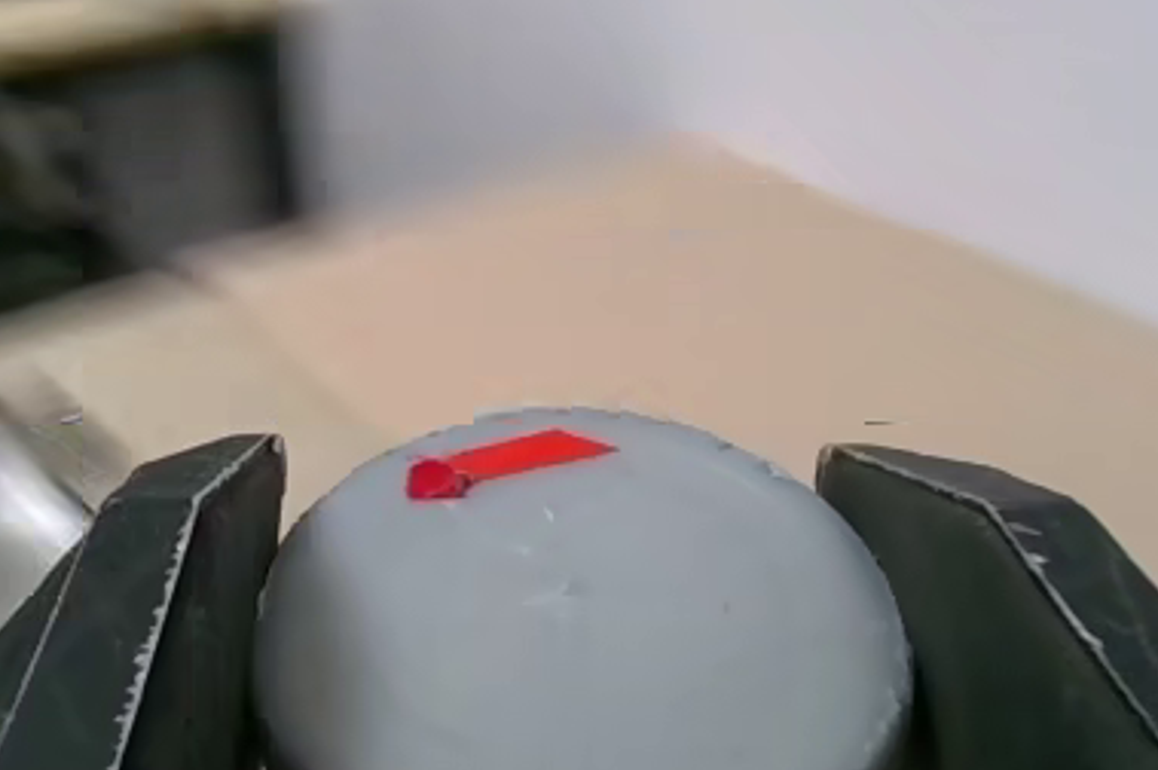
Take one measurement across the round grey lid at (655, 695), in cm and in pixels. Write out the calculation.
True size ≈ 4.4 cm
Edge pixels: (255, 695), (908, 695)
Apparent size = 908 − 255 = 653 px
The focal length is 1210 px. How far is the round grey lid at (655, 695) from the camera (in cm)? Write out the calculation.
Depth = focal length × true size / apparent size = 1210 × 4.4 / 653 = 8.2 cm
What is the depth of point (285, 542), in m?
0.10
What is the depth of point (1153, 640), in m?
0.07
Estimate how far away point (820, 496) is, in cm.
10.4
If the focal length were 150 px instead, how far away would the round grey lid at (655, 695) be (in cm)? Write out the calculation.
Depth = focal length × true size / apparent size = 150 × 4.4 / 653 = 1.0 cm
